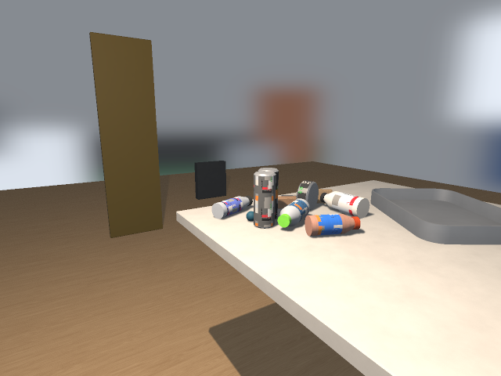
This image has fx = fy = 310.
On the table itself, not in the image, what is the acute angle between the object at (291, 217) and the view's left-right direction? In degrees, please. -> 63 deg
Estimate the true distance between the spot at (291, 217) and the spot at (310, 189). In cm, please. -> 16.3cm
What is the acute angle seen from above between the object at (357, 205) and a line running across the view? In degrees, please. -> 56 deg
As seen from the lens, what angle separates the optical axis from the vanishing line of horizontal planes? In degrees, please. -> 13 deg
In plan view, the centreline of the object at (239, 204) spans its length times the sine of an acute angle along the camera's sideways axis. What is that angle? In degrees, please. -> 37 deg
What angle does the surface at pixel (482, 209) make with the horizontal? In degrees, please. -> 90 deg
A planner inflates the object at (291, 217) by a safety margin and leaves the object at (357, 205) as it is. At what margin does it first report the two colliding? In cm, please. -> 9.0cm
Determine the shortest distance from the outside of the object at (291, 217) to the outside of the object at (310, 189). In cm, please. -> 3.1cm
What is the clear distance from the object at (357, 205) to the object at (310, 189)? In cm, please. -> 0.9cm
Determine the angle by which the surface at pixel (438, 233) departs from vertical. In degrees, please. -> 0 deg
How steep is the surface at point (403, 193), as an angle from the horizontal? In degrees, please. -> 90 deg
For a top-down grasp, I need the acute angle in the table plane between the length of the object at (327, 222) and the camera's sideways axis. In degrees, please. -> 10 deg
